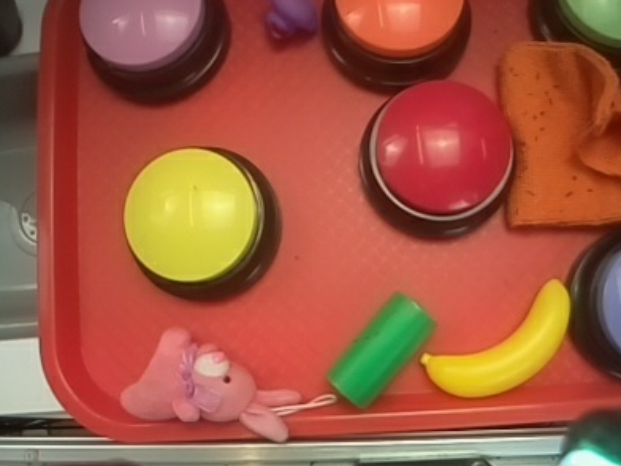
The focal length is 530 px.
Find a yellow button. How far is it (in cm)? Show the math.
Pixel: (195, 217)
Opposite edges: (124, 215), (259, 215)
Apparent span = 259 − 124 = 135 px
True span ≈ 6.9 cm
Distance from the camera = focal length × true span ÷ apparent span = 530 × 6.9 ÷ 135 = 27.1 cm
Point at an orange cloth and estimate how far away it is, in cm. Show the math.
Pixel: (586, 135)
Opposite edges: (591, 50), (603, 224)
Apparent span = √((603 − 591)² + (224 − 50)²) = 174 px
True span ≈ 9.4 cm
Distance from the camera = focal length × true span ÷ apparent span = 530 × 9.4 ÷ 174 = 28.6 cm
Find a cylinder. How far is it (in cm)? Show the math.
Pixel: (379, 349)
Opposite edges: (344, 397), (420, 306)
Apparent span = √((420 − 344)² + (397 − 306)²) = 119 px
True span ≈ 6.1 cm
Distance from the camera = focal length × true span ÷ apparent span = 530 × 6.1 ÷ 119 = 27.2 cm
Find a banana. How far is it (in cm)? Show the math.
Pixel: (501, 349)
Opposite edges: (440, 388), (571, 311)
Apparent span = √((571 − 440)² + (388 − 311)²) = 152 px
True span ≈ 8.3 cm
Distance from the camera = focal length × true span ÷ apparent span = 530 × 8.3 ÷ 152 = 28.9 cm
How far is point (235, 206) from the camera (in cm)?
26.5
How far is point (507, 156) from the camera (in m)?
0.276
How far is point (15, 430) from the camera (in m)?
0.292
